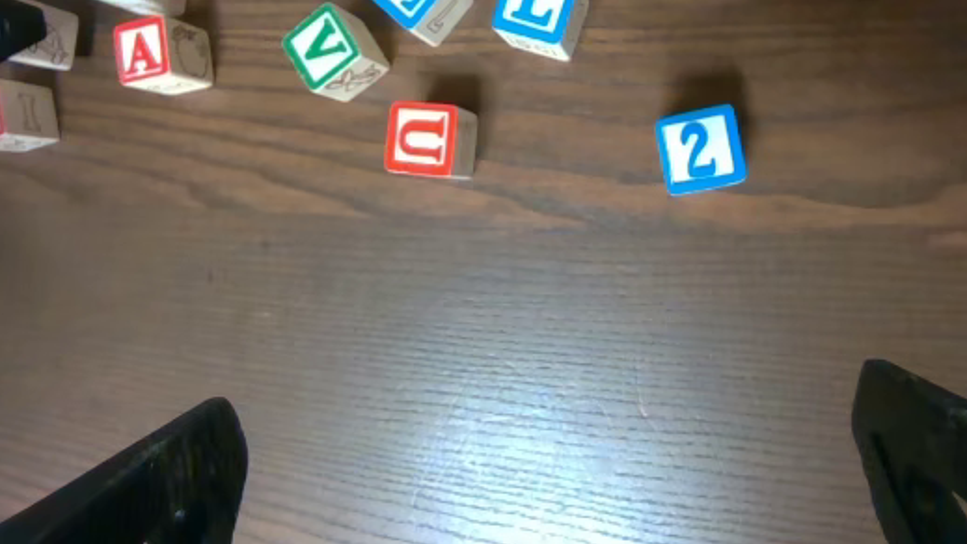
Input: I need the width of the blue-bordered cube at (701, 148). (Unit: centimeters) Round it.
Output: 3
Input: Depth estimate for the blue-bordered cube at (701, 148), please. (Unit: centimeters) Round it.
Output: 23
